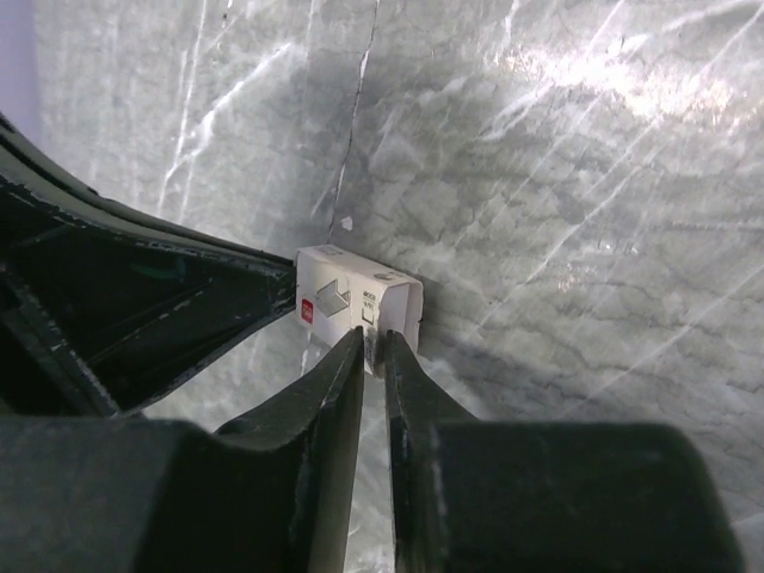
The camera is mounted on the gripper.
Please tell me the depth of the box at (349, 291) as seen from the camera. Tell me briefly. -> Estimated at 15.5 cm.
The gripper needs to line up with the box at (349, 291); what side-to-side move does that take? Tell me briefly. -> Should be 0.8 cm left.
